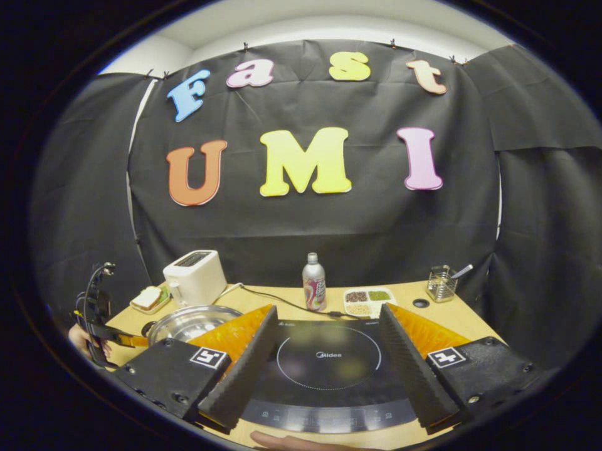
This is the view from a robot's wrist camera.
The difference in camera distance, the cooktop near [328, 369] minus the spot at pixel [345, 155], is -46.8 centimeters.
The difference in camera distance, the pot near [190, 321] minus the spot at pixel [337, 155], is -31.3 centimeters.
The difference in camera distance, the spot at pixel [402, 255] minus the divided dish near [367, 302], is 20.2 centimeters.
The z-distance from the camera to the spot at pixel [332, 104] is 71.8 centimeters.
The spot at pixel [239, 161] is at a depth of 79.4 centimeters.
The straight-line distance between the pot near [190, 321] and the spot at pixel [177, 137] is 89.9 centimeters.
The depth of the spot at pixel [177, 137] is 76.5 centimeters.
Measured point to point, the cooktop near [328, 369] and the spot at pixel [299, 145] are 82.7 centimeters apart.
